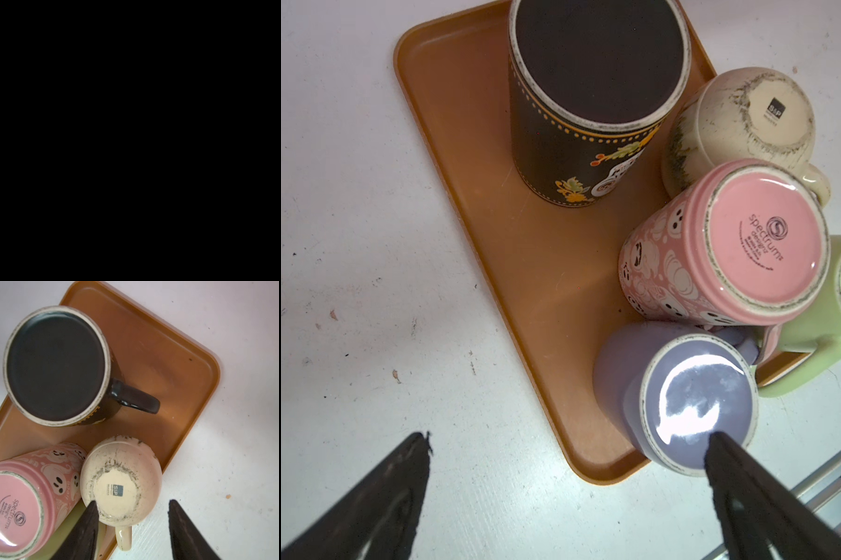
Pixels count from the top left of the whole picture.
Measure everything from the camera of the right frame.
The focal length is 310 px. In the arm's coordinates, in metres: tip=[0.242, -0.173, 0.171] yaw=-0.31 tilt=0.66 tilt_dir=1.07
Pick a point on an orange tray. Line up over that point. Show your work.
Orange tray: pixel (504, 232)
Going straight down, the gripper lands at: (535, 383)
Gap right in the image ≈ -0.027 m
Gap up in the image ≈ 0.112 m
Image right, in the arm's axes = (cos(yaw), sin(yaw)) = (cos(-0.31), sin(-0.31)) = (0.952, -0.305)
Image up, in the arm's axes = (-sin(yaw), cos(yaw)) = (0.305, 0.952)
Move = gap right * image right + gap up * image up = -0.027 * (0.952, -0.305) + 0.112 * (0.305, 0.952) = (0.008, 0.115) m
New position = tip + move = (0.242, -0.173) + (0.008, 0.115) = (0.250, -0.058) m
Length of the move = sqrt(0.008^2 + 0.115^2) = 0.115 m
Lined up to begin with (within 0.02 m)? 0.115 >= 0.02, so no
